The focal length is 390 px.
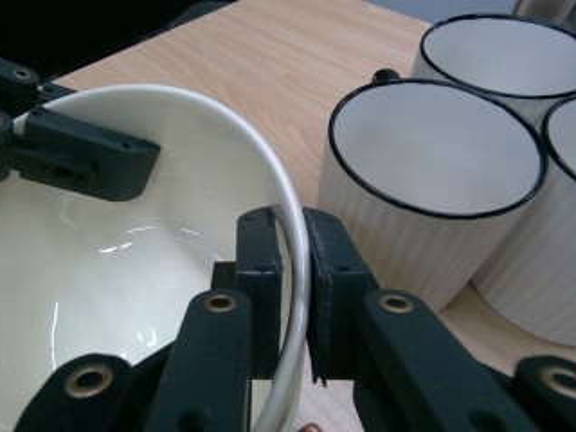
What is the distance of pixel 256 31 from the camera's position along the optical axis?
1.413ft

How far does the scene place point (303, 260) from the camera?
0.258 feet

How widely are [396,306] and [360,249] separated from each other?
0.348 ft

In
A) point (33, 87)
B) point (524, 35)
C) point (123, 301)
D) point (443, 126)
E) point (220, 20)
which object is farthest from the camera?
point (220, 20)

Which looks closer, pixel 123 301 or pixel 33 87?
pixel 33 87

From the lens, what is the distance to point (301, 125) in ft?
1.068

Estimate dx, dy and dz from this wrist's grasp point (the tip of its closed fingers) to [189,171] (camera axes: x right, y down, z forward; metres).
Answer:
(-0.031, -0.021, 0.014)

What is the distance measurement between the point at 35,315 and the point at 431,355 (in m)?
0.125

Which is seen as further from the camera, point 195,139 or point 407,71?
point 407,71

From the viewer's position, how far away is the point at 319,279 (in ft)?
0.245

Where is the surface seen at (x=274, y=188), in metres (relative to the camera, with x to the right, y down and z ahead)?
(-0.003, -0.006, 0.090)

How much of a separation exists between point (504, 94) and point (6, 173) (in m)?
0.203

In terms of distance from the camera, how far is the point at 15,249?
117 mm

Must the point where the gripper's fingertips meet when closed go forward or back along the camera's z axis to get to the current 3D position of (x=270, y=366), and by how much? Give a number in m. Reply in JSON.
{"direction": "back", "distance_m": 0.042}

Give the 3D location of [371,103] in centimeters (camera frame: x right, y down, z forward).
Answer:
(4.1, -5.5, 19.7)

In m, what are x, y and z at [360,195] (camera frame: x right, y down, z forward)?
(0.027, -0.008, 0.153)

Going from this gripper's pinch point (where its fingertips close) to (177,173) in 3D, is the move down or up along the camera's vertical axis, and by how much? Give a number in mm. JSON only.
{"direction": "up", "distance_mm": 21}

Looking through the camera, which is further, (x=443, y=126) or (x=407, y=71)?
(x=407, y=71)

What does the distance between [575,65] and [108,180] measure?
0.778ft

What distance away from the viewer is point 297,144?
30.9 centimetres

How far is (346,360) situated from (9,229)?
0.107m

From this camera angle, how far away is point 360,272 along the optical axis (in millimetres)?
73

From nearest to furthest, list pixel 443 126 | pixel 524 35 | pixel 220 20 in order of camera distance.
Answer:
pixel 443 126 → pixel 524 35 → pixel 220 20

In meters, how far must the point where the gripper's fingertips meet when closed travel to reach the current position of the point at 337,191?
0.060

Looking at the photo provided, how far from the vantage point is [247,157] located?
10.0 centimetres

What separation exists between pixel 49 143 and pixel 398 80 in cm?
16.1

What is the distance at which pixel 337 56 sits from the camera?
1.299 ft
